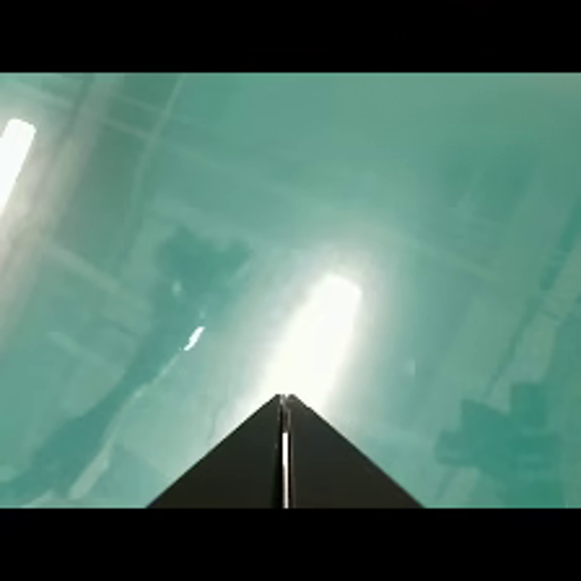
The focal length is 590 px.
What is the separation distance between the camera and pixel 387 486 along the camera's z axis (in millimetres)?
114

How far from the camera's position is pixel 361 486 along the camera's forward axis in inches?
4.40

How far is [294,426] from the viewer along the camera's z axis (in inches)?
5.69

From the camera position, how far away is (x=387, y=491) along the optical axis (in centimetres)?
11.1

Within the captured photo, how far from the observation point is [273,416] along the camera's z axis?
0.487 feet

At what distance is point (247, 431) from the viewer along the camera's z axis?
138 millimetres

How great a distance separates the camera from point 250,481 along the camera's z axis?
11.4 centimetres
